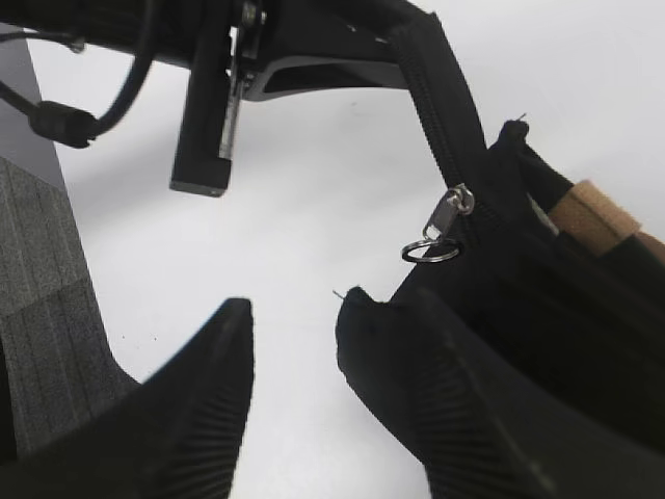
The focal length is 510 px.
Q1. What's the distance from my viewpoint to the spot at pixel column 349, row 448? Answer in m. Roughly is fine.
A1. 0.35 meters.

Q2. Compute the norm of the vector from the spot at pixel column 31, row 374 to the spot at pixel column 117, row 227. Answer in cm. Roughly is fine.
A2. 106 centimeters.

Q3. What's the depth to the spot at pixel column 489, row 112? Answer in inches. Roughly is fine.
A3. 16 inches.

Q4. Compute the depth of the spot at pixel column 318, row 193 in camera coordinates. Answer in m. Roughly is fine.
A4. 0.41 meters.

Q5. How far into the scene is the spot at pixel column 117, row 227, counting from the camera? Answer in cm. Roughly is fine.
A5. 45 centimeters.

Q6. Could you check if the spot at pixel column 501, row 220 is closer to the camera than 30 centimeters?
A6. Yep.

